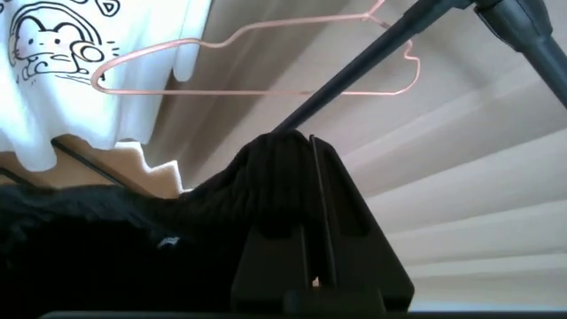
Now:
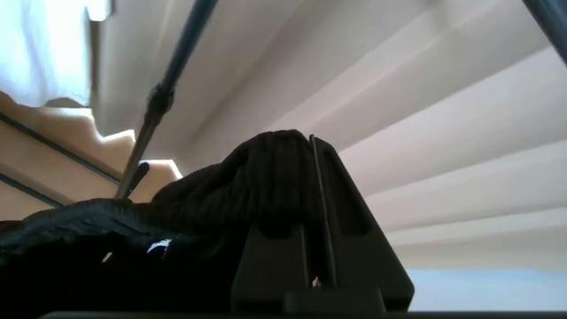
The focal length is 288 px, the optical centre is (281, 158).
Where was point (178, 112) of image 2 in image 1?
[228, 151]
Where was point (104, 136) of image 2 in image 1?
[151, 167]
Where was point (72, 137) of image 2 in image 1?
[123, 170]
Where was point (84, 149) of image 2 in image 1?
[134, 180]
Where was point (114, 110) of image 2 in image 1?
[166, 146]
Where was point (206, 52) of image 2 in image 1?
[268, 106]
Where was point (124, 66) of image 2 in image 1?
[185, 111]
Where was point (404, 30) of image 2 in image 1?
[451, 98]
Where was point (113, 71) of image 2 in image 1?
[175, 116]
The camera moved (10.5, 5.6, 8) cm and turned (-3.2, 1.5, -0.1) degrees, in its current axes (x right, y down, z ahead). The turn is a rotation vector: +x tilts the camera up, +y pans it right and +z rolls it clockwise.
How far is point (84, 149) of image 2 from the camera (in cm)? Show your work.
In image 1: (134, 180)
Lens distortion: small
With the camera's turn undone = (134, 180) rotated by (3.2, -1.5, 0.1) degrees = (125, 164)
Shift in x = 125 - 84 = 41 px
Pixels from centre = 125 - 281 = -156 px
Depth = (focal length * move right - pixels from centre * move ahead) / shift = (288 * 10.5 - (-156) * 8) / 41 = (3024 - (-1248)) / 41 = 4272 / 41 = 104.2 cm
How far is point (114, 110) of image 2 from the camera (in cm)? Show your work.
In image 1: (166, 146)
Lens distortion: small
With the camera's turn undone = (166, 146) rotated by (3.2, -1.5, 0.1) degrees = (157, 129)
Shift in x = 157 - 114 = 43 px
Pixels from centre = 157 - 281 = -124 px
Depth = (focal length * move right - pixels from centre * move ahead) / shift = (288 * 10.5 - (-124) * 8) / 43 = (3024 - (-992)) / 43 = 4016 / 43 = 93.4 cm
